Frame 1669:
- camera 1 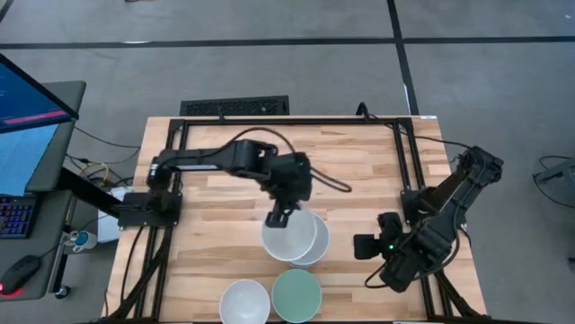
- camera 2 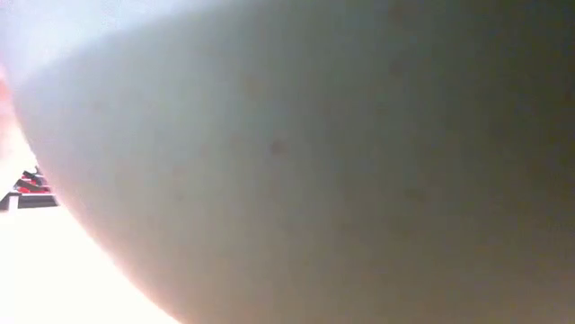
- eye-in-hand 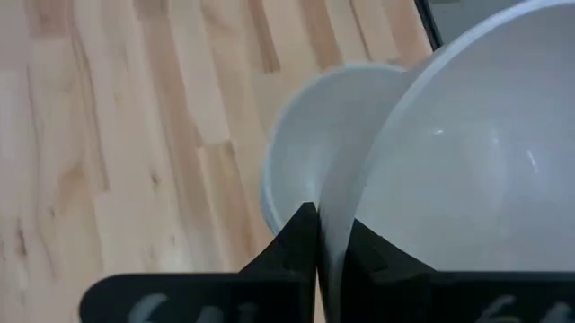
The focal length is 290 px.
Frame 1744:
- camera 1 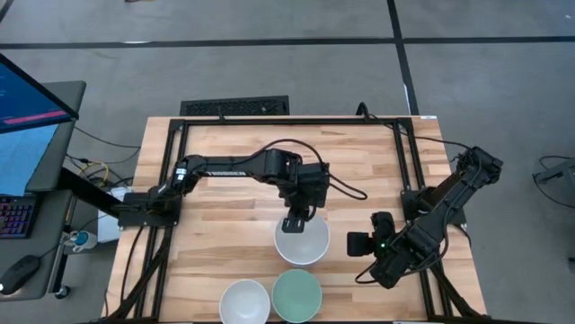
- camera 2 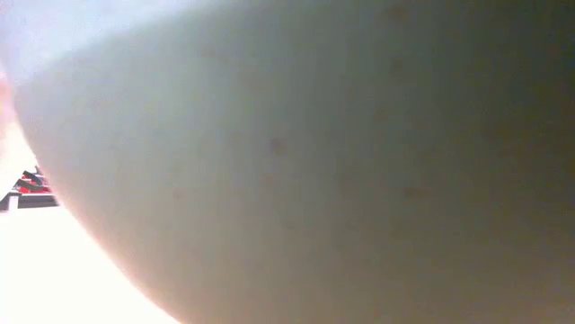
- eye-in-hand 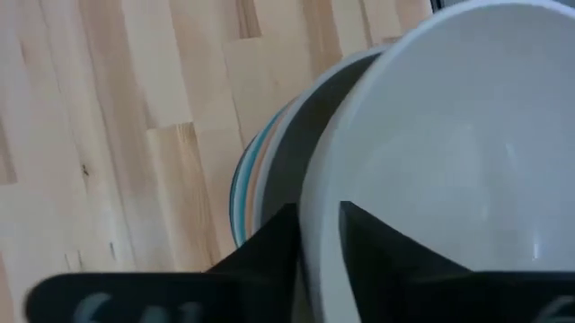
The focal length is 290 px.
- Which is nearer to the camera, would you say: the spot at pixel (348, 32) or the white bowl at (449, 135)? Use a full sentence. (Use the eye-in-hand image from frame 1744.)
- Of the spot at pixel (348, 32) and the white bowl at (449, 135), the shallower in depth is the white bowl at (449, 135).
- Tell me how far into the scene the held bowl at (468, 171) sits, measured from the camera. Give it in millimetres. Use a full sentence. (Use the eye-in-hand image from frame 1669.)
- The estimated depth of the held bowl at (468, 171) from the camera is 136 mm.
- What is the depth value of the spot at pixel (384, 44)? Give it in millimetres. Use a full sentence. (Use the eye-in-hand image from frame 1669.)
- The spot at pixel (384, 44) appears at a camera distance of 423 mm.
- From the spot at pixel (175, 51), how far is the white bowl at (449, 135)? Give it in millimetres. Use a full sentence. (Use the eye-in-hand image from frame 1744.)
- Between the spot at pixel (175, 51) and the white bowl at (449, 135), the distance is 263 mm.
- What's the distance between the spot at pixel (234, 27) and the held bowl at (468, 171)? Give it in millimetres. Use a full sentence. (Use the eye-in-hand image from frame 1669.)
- Between the spot at pixel (234, 27) and the held bowl at (468, 171), the distance is 368 mm.
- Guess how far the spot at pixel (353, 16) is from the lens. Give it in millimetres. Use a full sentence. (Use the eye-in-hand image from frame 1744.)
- The camera is separated from the spot at pixel (353, 16) by 343 mm.
